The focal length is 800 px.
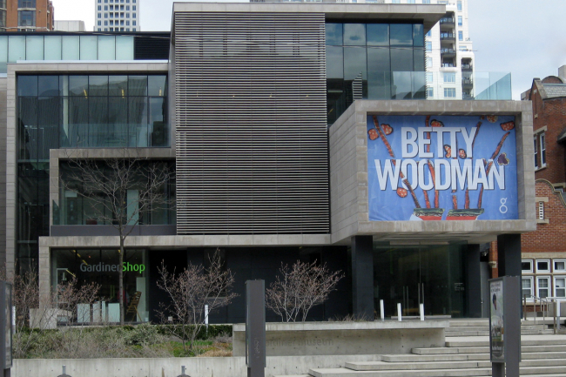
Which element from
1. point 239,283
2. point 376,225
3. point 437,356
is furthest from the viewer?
point 239,283

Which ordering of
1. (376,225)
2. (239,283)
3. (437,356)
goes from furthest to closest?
(239,283)
(376,225)
(437,356)

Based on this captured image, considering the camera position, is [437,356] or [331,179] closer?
[437,356]

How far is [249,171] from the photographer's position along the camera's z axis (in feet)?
124

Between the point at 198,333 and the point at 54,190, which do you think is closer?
the point at 198,333

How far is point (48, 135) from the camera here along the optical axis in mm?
41688

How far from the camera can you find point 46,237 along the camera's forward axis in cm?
3778

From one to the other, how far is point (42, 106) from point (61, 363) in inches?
761

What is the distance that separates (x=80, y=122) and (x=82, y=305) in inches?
411

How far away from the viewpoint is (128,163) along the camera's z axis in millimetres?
40094

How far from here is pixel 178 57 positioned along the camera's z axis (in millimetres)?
38438

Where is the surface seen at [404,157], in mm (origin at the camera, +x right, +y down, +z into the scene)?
(5079, -1311, 33344)

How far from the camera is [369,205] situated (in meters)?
32.8

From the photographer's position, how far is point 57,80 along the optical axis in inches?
1633

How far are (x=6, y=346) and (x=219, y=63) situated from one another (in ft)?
75.7

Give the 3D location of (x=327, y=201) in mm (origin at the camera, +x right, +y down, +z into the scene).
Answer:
(2123, 618, 37750)

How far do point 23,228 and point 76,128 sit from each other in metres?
6.28

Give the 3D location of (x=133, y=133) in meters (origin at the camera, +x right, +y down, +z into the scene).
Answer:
(-7.61, -2.80, 40.66)

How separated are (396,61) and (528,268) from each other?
12.8m

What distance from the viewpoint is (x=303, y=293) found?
3503 cm

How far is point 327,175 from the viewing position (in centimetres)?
3797

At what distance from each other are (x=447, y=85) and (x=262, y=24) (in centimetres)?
1046
